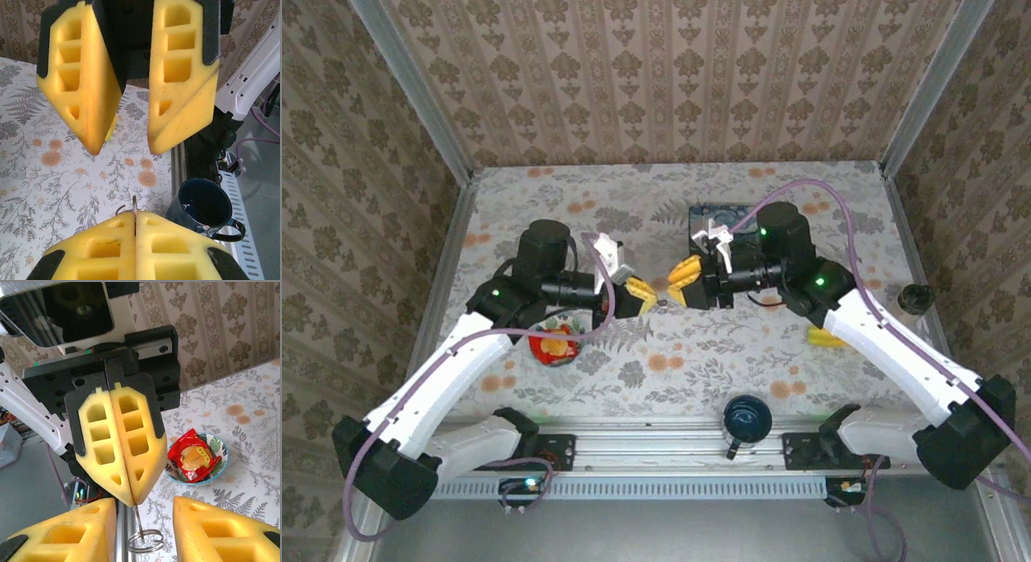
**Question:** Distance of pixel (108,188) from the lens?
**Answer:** It's 43.9 centimeters away.

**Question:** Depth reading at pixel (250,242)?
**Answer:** Pixel (250,242) sits about 42.0 centimeters away.

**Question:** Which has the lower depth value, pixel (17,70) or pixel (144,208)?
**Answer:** That's pixel (144,208).

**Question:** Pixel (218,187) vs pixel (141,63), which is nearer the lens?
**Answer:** Pixel (141,63) sits closer.

